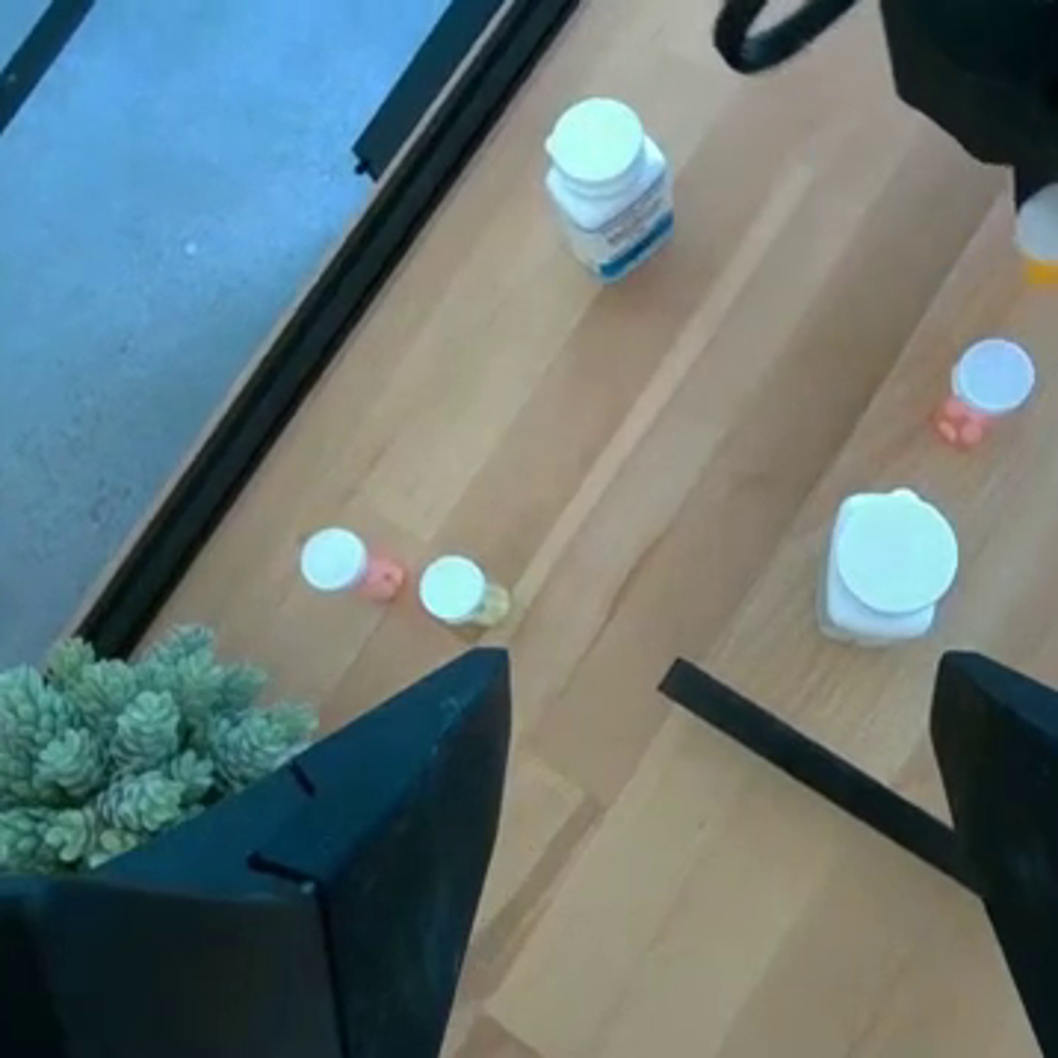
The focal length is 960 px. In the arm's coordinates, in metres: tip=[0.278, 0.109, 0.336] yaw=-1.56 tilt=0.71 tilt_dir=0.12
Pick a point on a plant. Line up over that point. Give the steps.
Plant: at (125, 740)
Spot straight below the gripper: (731, 850)
Gap right in the picture ~ -0.212 m
Gap up in the picture ~ 0.031 m
Picture right, in the arm's axes = (cos(yaw), sin(yaw)) = (cos(-1.56), sin(-1.56)) = (0.011, -1.000)
Picture up, in the arm's axes = (-sin(yaw), cos(yaw)) = (1.000, 0.011)
Move = gap right * picture right + gap up * picture up = -0.212 * (0.011, -1.000) + 0.031 * (1.000, 0.011) = (0.029, 0.212) m
Goal = tip + move = (0.278, 0.109) + (0.029, 0.212) = (0.307, 0.321) m
Length of the move = sqrt(0.029**2 + 0.212**2) = 0.214 m
Lined up to begin with (within 0.02 m)? 0.214 >= 0.02, so no
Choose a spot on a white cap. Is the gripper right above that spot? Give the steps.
White cap: at (899, 551)
Spot straight below the gripper: (731, 850)
Gap right in the picture ~ 0.058 m
Gap up in the picture ~ 0.086 m
Picture right, in the arm's axes = (cos(yaw), sin(yaw)) = (cos(-1.56), sin(-1.56)) = (0.011, -1.000)
Picture up, in the arm's axes = (-sin(yaw), cos(yaw)) = (1.000, 0.011)
Move = gap right * picture right + gap up * picture up = 0.058 * (0.011, -1.000) + 0.086 * (1.000, 0.011) = (0.087, -0.057) m
Goal = tip + move = (0.278, 0.109) + (0.087, -0.057) = (0.365, 0.052) m
Length of the move = sqrt(0.087**2 + (-0.057)**2) = 0.104 m
Lined up (within 0.02 m)? 0.104 >= 0.02, so no
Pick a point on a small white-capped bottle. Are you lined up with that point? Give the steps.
Small white-capped bottle: at (610, 178)
Spot straight below the gripper: (731, 850)
Gap right in the picture ~ -0.041 m
Gap up in the picture ~ 0.263 m
Picture right, in the arm's axes = (cos(yaw), sin(yaw)) = (cos(-1.56), sin(-1.56)) = (0.011, -1.000)
Picture up, in the arm's axes = (-sin(yaw), cos(yaw)) = (1.000, 0.011)
Move = gap right * picture right + gap up * picture up = -0.041 * (0.011, -1.000) + 0.263 * (1.000, 0.011) = (0.263, 0.044) m
Goal = tip + move = (0.278, 0.109) + (0.263, 0.044) = (0.541, 0.153) m
Length of the move = sqrt(0.263**2 + 0.044**2) = 0.267 m
Lined up (within 0.02 m)? 0.267 >= 0.02, so no
